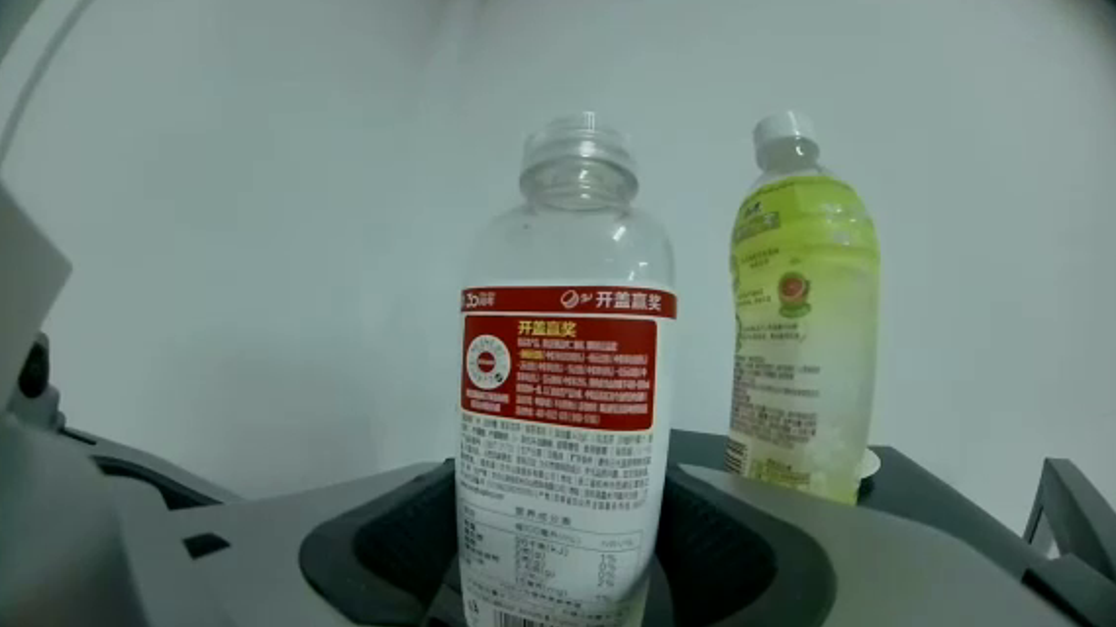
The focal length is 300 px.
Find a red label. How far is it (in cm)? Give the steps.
Position in the image: (554, 365)
Edge pixels: (465, 354), (655, 361)
Size in the image = √((655 − 465)² + (361 − 354)²) = 190 px
Real size ≈ 4.5 cm
Distance = focal length × real size ÷ size in the image = 300 × 4.5 ÷ 190 = 7.1 cm
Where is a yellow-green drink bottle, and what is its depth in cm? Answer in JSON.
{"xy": [807, 241], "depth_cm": 8.4}
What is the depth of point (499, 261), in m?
0.07
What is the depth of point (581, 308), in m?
0.06
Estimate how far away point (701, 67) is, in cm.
43.0
